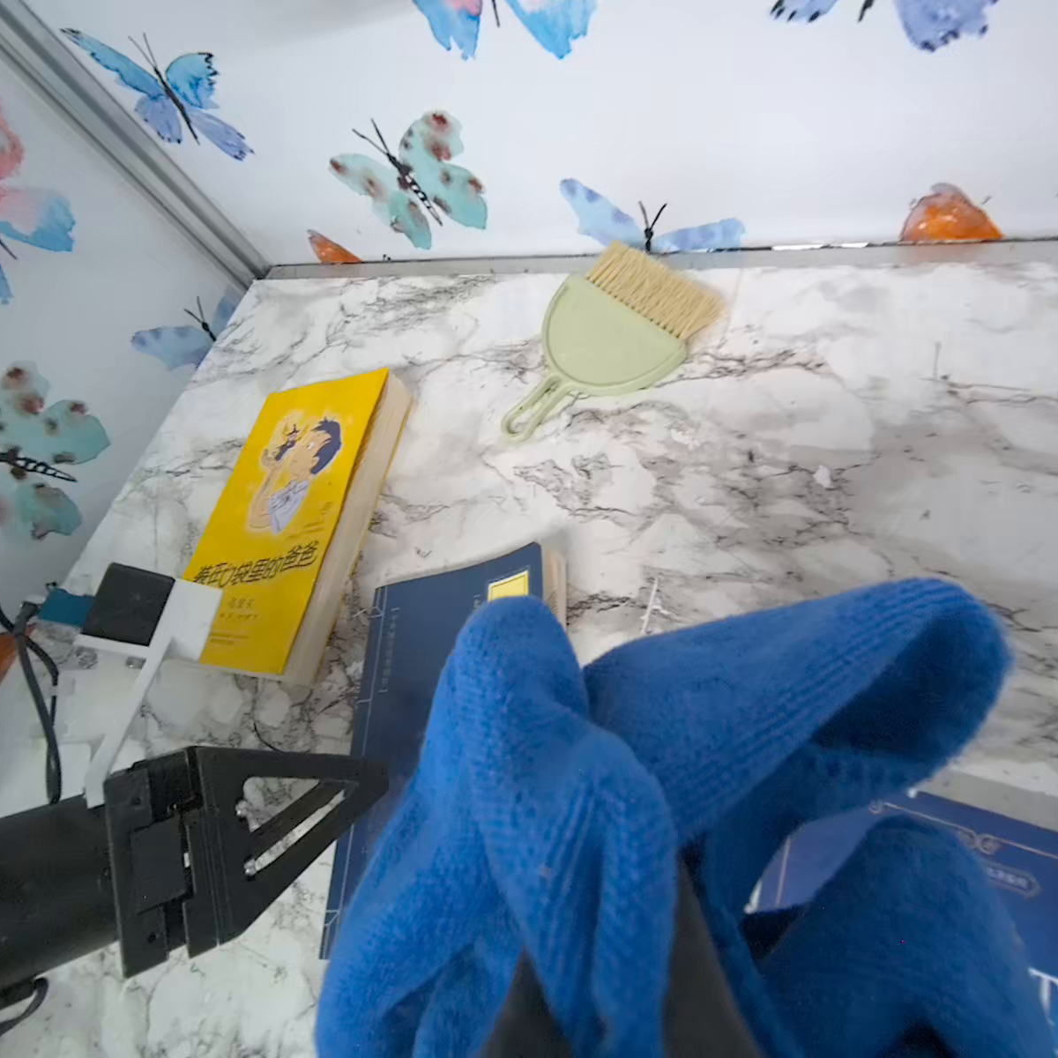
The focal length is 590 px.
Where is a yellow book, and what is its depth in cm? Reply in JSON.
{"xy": [290, 519], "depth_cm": 41.7}
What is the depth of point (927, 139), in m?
0.344
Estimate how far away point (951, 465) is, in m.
0.304
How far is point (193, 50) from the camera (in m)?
0.457
